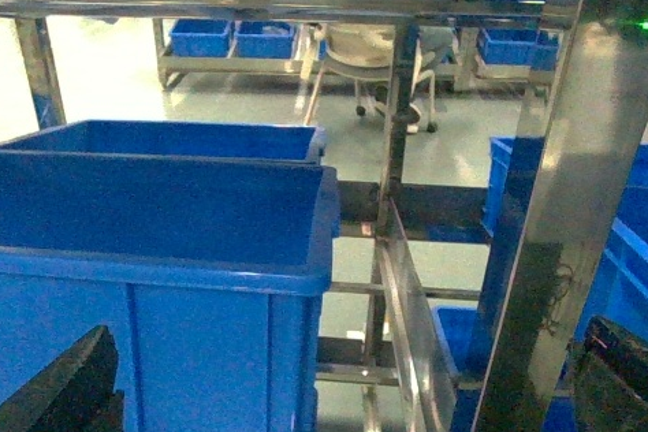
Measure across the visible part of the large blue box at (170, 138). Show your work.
Physical span ≈ 47.4 cm
Endpoints: (34, 132), (325, 145)
Apparent span = √((325 − 34)² + (145 − 132)²) = 291 px
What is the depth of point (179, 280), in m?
0.366
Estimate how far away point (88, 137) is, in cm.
104.3
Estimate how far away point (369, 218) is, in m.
1.069
